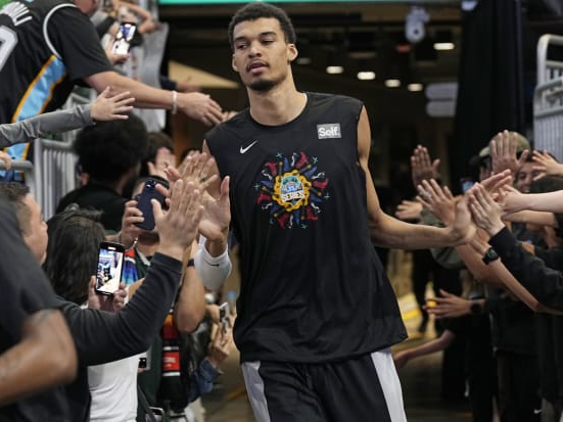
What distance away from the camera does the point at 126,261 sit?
4.86 m

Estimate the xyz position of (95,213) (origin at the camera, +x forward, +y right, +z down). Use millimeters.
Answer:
(4293, -679, 7)

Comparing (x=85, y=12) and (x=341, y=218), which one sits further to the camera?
(x=85, y=12)

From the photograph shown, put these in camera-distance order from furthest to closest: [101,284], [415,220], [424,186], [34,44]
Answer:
[415,220], [34,44], [424,186], [101,284]

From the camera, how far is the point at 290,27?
4.87 metres

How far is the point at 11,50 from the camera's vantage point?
569 centimetres

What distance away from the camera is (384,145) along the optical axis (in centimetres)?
3080

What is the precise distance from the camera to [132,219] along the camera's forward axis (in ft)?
14.8

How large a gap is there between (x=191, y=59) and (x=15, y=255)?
1699 cm

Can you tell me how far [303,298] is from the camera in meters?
4.33

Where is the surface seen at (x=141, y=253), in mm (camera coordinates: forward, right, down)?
(5200, -619, 190)

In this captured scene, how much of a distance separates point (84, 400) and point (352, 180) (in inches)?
57.6

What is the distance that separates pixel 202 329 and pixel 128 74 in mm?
3655

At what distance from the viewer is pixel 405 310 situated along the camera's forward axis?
57.0ft

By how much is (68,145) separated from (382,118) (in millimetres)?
23392

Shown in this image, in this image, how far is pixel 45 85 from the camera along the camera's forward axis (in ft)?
19.0

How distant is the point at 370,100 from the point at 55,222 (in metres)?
24.5

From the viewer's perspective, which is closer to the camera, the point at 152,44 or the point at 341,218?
the point at 341,218

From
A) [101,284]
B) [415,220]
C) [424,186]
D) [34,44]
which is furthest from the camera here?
[415,220]

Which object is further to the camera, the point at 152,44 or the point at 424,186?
the point at 152,44

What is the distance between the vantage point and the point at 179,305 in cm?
511

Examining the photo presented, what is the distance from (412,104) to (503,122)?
2052 cm

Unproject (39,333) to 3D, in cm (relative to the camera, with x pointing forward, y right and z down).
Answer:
(243, -50, 25)
